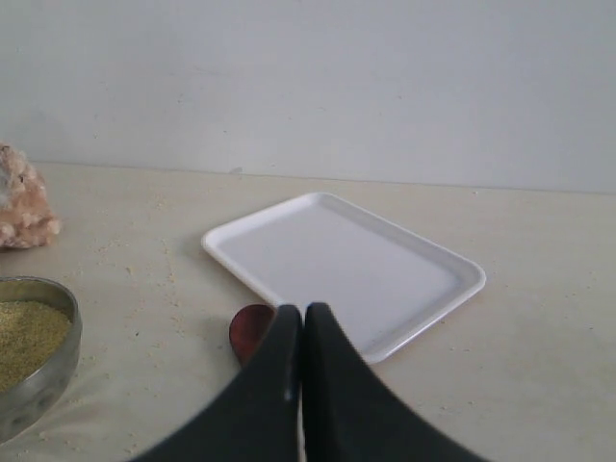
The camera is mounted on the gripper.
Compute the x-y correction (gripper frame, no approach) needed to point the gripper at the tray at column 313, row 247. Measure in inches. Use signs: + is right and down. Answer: [+0.5, +5.9]
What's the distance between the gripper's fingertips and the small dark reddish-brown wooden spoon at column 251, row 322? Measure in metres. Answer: 0.283
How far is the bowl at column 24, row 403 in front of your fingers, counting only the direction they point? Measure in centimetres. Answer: 13.8
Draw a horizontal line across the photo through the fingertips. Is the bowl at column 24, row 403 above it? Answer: no
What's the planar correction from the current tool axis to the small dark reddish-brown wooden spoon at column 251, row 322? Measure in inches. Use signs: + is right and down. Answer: [-1.6, +6.0]
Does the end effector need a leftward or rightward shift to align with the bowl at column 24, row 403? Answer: left
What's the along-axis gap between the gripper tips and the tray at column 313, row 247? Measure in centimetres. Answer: 38.0
